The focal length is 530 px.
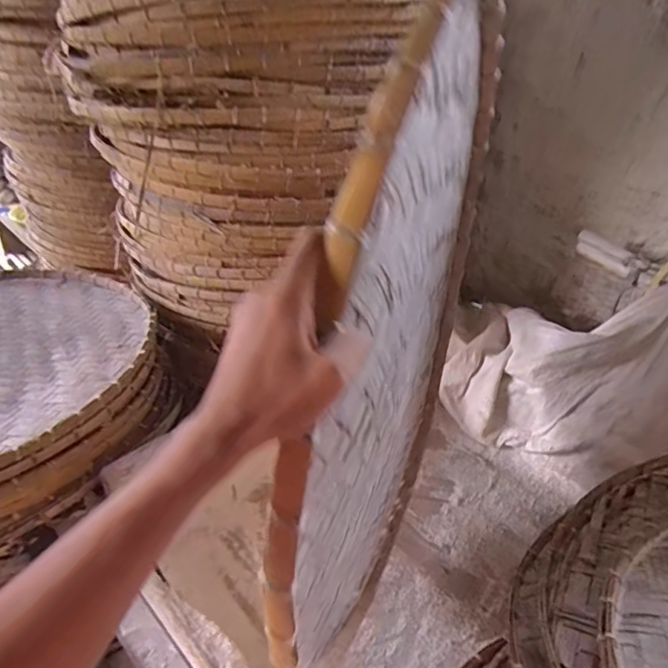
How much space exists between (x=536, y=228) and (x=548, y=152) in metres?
0.173

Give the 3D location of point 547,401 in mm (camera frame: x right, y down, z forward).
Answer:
(437, 140, 1068)

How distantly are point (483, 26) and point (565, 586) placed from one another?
0.675 m

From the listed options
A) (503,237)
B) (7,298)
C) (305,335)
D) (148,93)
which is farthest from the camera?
(503,237)

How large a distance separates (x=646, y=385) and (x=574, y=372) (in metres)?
0.128

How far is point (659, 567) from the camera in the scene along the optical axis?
24.12 inches

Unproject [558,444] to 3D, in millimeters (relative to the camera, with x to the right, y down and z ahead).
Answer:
(457, 227, 1056)

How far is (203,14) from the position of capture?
815mm

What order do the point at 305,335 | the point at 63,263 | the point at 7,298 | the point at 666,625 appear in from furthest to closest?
the point at 63,263 > the point at 7,298 > the point at 666,625 > the point at 305,335

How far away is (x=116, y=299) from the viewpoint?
115.9 cm

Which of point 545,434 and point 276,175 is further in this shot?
point 545,434

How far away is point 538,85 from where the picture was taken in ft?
3.898

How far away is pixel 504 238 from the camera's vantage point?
4.446 feet

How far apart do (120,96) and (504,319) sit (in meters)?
0.883

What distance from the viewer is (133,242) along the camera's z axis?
1162mm

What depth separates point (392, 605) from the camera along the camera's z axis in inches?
30.96

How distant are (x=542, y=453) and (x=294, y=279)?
37.12 inches

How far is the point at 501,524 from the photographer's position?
0.955 meters

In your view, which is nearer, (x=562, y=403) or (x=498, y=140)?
(x=562, y=403)

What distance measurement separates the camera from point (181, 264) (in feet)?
3.502

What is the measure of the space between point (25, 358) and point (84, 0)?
2.041 ft

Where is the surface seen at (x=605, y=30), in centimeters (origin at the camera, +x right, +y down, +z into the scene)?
(52.9, -58.8, 106.3)

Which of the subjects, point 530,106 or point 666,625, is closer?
point 666,625
